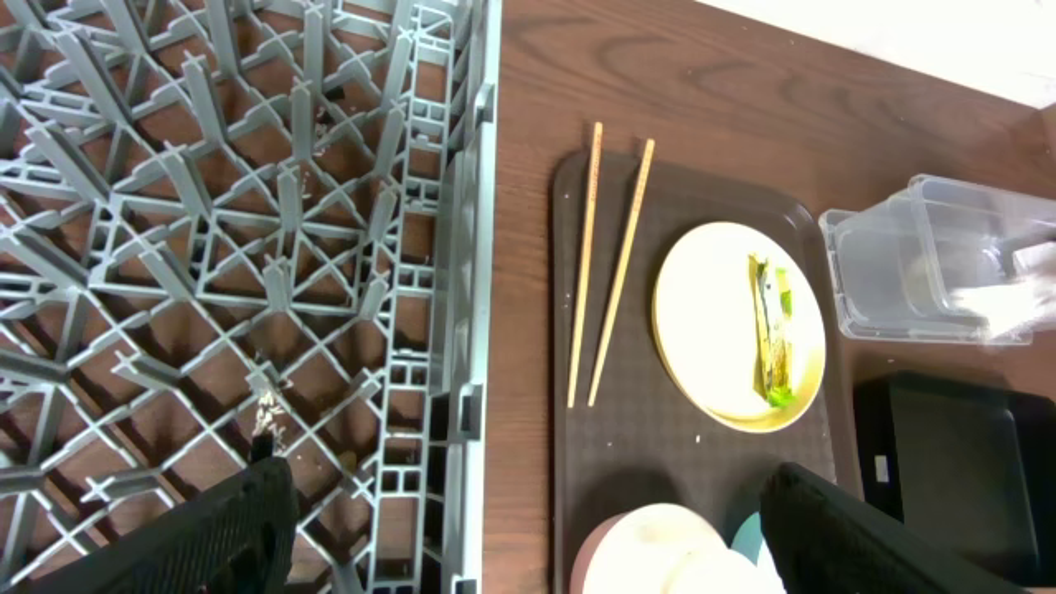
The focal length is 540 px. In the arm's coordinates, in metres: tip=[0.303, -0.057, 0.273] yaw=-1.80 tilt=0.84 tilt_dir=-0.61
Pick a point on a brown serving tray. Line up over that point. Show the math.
Brown serving tray: at (644, 451)
Going straight down, the gripper lands at: (361, 470)
Gap right in the picture ≈ 0.212 m
Gap up in the picture ≈ 0.018 m
Picture right, in the arm's axes = (cos(yaw), sin(yaw)) = (cos(-1.80), sin(-1.80)) = (-0.227, -0.974)
Picture up, in the arm's axes = (-sin(yaw), cos(yaw)) = (0.974, -0.227)
Move = gap right × picture right + gap up × picture up = 0.212 × (-0.227, -0.974) + 0.018 × (0.974, -0.227) = (-0.031, -0.211) m
Target = tip + move = (0.303, -0.057) + (-0.031, -0.211) = (0.272, -0.268) m
Distance to move = √((-0.031)² + (-0.211)²) = 0.213 m
Lined up to begin with (within 0.02 m)? 0.213 ≥ 0.02, so no
